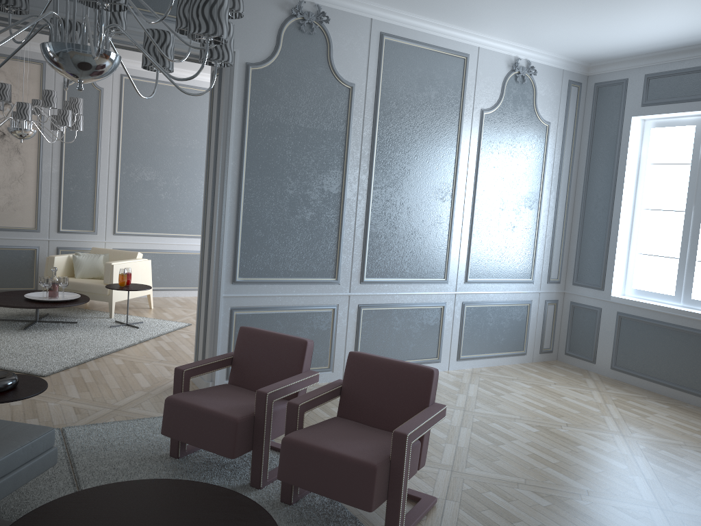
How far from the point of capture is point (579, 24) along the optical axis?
4.39 m

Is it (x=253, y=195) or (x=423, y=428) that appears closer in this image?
(x=423, y=428)

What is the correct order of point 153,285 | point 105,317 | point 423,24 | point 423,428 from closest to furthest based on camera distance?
point 423,428 < point 423,24 < point 105,317 < point 153,285

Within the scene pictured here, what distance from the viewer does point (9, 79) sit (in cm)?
637

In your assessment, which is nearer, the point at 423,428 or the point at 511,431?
the point at 423,428

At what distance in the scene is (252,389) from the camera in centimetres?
319

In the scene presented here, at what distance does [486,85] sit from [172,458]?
367 cm

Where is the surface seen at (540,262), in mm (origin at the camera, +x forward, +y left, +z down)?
(5516, -1726, 93)

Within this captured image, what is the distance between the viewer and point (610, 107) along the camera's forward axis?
211 inches

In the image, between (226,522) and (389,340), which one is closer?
(226,522)

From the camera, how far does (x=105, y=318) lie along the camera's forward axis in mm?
5996

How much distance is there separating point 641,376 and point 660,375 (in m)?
0.16

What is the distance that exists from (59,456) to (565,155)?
15.2ft

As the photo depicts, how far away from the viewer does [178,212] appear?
742 centimetres

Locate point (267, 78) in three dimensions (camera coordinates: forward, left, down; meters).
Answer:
(4.00, 0.55, -1.15)

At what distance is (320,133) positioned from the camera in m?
4.24

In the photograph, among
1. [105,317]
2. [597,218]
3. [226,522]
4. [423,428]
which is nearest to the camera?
[226,522]

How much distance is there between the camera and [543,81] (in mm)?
5279

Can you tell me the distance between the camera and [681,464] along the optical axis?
3.49 metres

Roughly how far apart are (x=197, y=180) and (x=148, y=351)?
3.07 m

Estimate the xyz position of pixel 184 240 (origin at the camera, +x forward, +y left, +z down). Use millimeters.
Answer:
(7500, 2051, -152)

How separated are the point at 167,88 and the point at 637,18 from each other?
5.15 metres

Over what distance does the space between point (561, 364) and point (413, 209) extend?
2201mm
